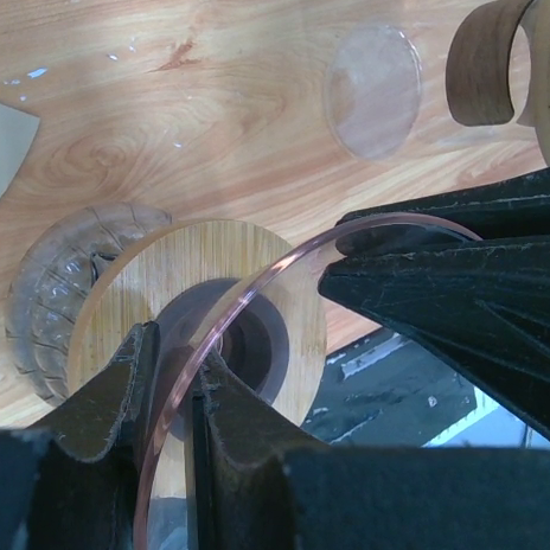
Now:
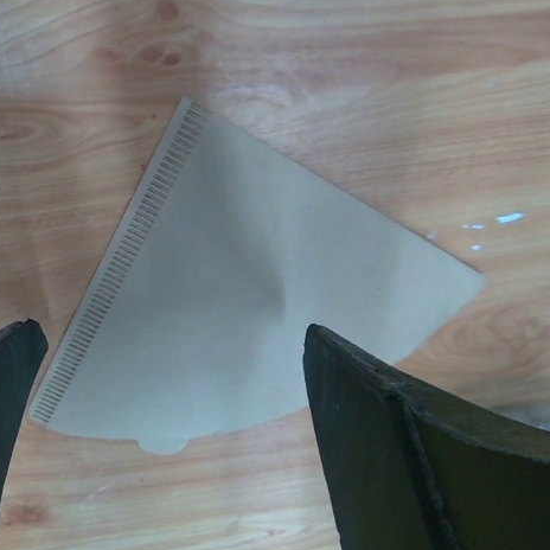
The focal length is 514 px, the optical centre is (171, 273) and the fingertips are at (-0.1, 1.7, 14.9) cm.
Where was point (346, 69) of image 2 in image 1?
out of view
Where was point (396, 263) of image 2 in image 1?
out of view
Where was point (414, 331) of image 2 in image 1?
[4, 171]
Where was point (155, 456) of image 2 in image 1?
out of view
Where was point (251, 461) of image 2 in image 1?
out of view
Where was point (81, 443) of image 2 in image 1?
out of view
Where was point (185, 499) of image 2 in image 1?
out of view
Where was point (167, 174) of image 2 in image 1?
out of view
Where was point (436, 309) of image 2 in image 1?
[14, 150]
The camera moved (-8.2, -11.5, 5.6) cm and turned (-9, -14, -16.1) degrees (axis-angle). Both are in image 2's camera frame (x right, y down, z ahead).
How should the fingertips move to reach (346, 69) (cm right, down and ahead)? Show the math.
Same point in image 1: out of view, so can't triangulate
Depth by eye ≈ 13.7 cm
Right of the camera = (x - centre x) · depth / focal length = (346 - 171) · 13.7 / 514 = 4.7 cm
Down from the camera = (y - centre y) · depth / focal length = (69 - 273) · 13.7 / 514 = -5.4 cm
From the fingertips = (right, down, depth) - fingertips = (4.7, -5.4, 13.7) - (-0.1, 1.7, 14.9) = (4.8, -7.1, -1.2) cm
Between the fingers? no
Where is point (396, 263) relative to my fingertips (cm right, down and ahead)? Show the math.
Same point in image 1: out of view, so can't triangulate
Depth by eye ≈ 16.5 cm
Right of the camera = (x - centre x) · depth / focal length = (396 - 171) · 16.5 / 514 = 7.2 cm
Down from the camera = (y - centre y) · depth / focal length = (263 - 273) · 16.5 / 514 = -0.3 cm
From the fingertips = (right, down, depth) - fingertips = (7.2, -0.3, 16.5) - (-0.1, 1.7, 14.9) = (7.3, -2.0, 1.6) cm
Between the fingers? no
